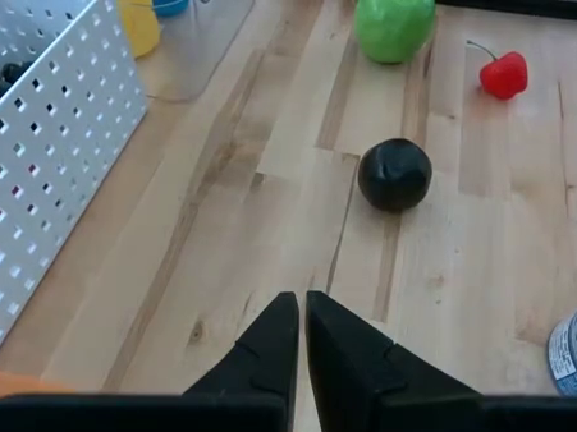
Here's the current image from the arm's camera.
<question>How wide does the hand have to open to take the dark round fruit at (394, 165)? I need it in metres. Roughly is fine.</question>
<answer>0.06m</answer>
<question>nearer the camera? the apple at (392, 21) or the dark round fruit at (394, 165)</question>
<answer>the dark round fruit</answer>
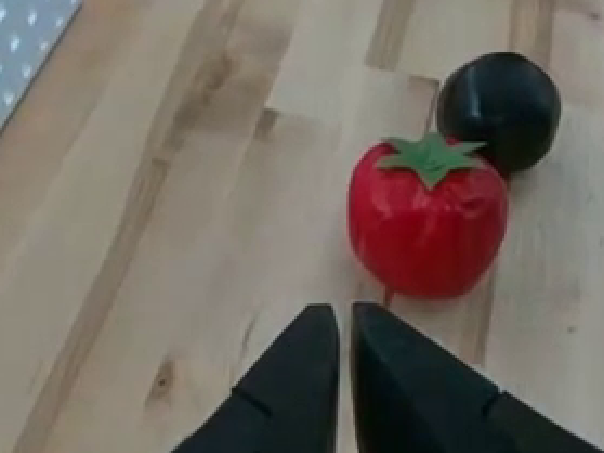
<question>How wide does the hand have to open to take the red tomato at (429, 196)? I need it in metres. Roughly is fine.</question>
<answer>0.06m</answer>
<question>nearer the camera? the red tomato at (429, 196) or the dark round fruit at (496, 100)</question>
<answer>the red tomato</answer>
